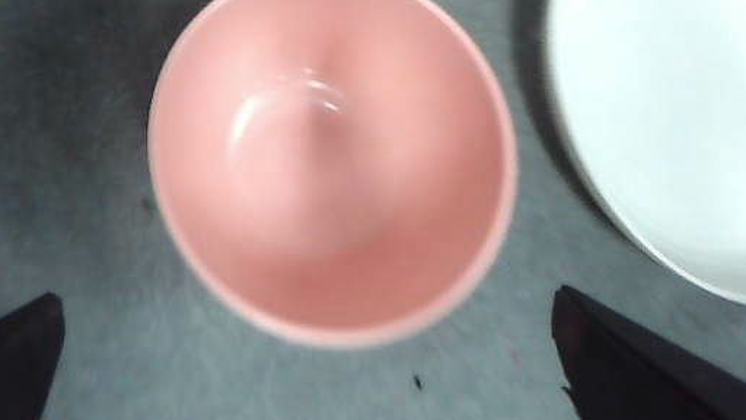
Question: How wide should I open the fingers to get around the bowl @ (334, 152)?
Options: 22.3cm | 12.3cm
Answer: 12.3cm

Question: I'd like the distance from the camera to the bowl @ (334, 152).
Options: 38.5cm | 18.2cm | 26.5cm
Answer: 26.5cm

